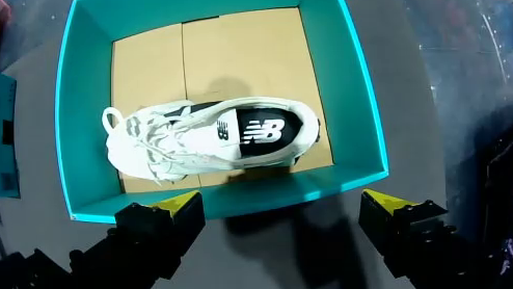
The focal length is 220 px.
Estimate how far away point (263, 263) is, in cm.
30.1
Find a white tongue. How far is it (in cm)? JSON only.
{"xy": [218, 138], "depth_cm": 22.1}
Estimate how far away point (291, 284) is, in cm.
30.1
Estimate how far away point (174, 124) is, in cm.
23.4
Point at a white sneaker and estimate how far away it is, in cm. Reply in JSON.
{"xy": [174, 140], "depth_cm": 22.9}
